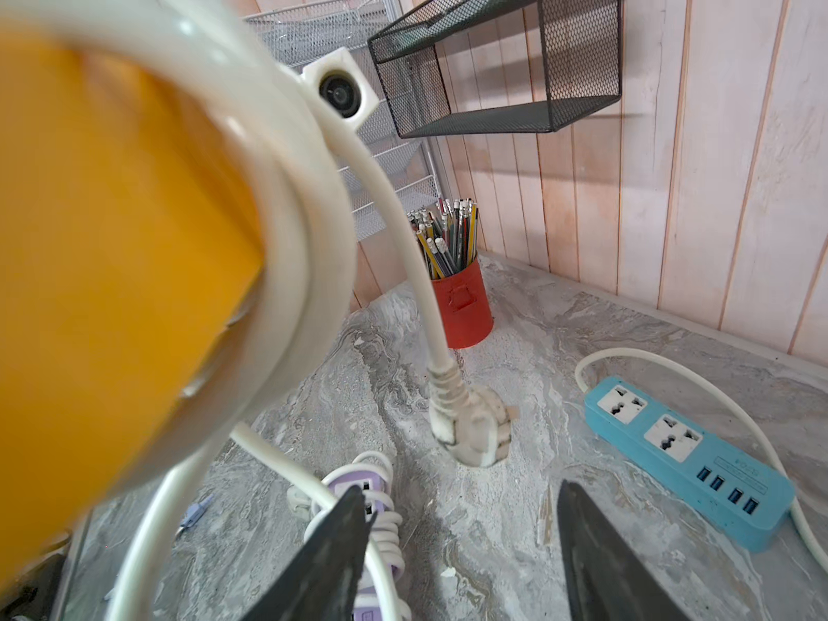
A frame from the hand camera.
(1) In the picture, is moving to the blue power strip from the centre a move towards or away from the left edge?
A) towards B) away from
Solution: B)
(2) Suppose the image were accidentally flipped top-to-bottom. On which side of centre would the blue power strip then be, left or right?
A) left B) right
Solution: B)
